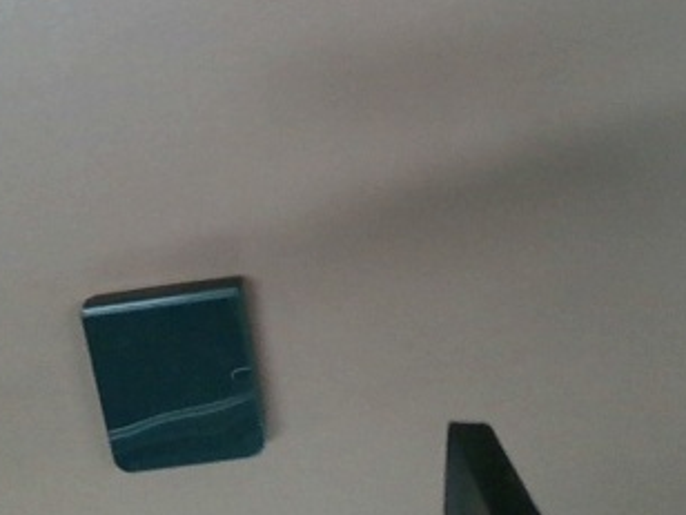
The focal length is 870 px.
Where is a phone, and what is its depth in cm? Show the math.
Position in the image: (174, 373)
Opposite edges: (163, 285), (188, 464)
Apparent size = sqrt((188 - 163)^2 + (464 - 285)^2) = 181 px
Actual size: about 8.6 cm
Distance = focal length * actual size / apparent size = 870 * 8.6 / 181 = 41.3 cm
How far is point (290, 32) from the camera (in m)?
0.372
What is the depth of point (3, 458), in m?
0.418
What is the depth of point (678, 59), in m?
0.368
